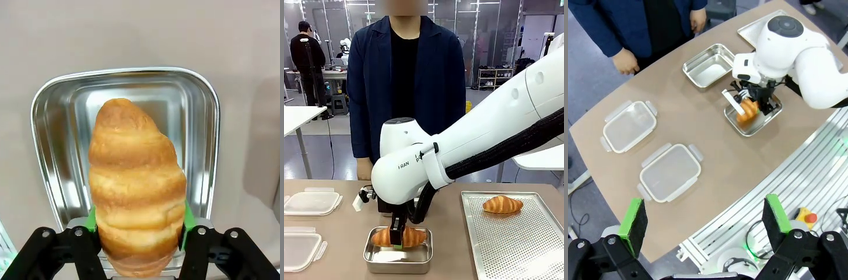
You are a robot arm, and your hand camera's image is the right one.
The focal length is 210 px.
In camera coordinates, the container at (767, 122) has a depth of six hundred sixty millimetres.
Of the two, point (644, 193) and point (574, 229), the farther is point (574, 229).
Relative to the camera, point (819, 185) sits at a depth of seven hundred ninety-nine millimetres.
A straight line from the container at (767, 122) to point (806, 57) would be three hundred seven millimetres long.
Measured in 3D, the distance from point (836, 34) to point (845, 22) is three hundred ninety-two millimetres.
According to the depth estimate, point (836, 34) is one thousand nine hundred fifty-three millimetres from the camera.
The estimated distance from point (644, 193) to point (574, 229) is one thousand three hundred twenty-eight millimetres.
